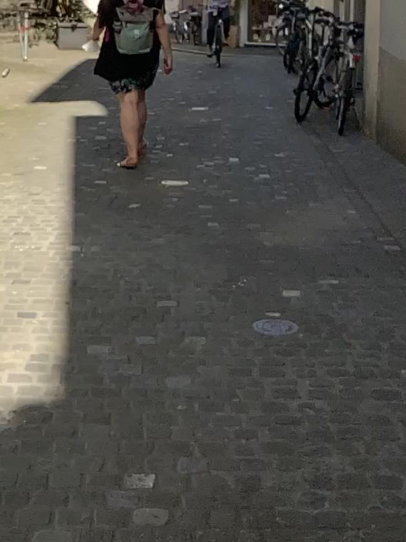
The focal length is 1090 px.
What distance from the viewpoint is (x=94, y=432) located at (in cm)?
353

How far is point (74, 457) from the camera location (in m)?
3.35

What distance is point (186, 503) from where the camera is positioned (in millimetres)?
3116

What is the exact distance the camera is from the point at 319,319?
4.64 metres

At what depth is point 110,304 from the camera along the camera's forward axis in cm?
480

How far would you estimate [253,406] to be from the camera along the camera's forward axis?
12.4ft

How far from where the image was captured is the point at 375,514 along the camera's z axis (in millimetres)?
3103
